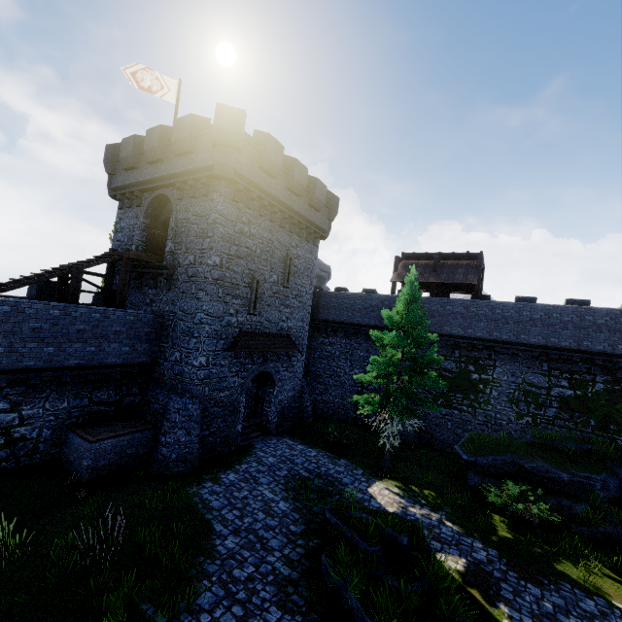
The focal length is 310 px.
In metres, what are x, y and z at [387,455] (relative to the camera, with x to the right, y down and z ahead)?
(4.02, 7.60, 16.38)

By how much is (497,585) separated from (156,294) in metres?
18.3

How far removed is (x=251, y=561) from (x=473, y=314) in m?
19.0

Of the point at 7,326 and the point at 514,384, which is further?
the point at 514,384

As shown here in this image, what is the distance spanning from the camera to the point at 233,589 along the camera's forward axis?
8.02 meters

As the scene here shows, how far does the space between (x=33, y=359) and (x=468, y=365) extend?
23.7 meters

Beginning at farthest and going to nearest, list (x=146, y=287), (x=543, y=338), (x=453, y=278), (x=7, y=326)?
(x=453, y=278) > (x=543, y=338) > (x=146, y=287) > (x=7, y=326)

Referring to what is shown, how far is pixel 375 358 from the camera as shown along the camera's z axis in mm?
15648

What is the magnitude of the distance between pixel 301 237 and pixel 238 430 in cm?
1284

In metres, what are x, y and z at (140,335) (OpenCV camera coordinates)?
(-8.54, 1.24, 15.56)

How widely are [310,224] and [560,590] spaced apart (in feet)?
66.7

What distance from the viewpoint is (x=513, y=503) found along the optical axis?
12.4m

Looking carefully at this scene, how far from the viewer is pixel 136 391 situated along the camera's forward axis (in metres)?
16.1

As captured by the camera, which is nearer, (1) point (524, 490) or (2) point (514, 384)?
(1) point (524, 490)

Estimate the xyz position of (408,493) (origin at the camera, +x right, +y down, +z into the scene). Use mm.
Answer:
(4453, 8308, 14180)

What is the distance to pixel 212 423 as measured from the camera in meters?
15.7

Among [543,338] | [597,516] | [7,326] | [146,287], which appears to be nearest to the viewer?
[7,326]

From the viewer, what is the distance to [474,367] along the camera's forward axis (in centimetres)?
2125

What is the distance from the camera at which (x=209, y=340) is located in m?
15.4

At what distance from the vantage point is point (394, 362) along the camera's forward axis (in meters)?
15.7

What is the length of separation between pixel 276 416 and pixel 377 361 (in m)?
8.60

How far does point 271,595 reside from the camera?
800 cm

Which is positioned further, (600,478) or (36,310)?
(600,478)
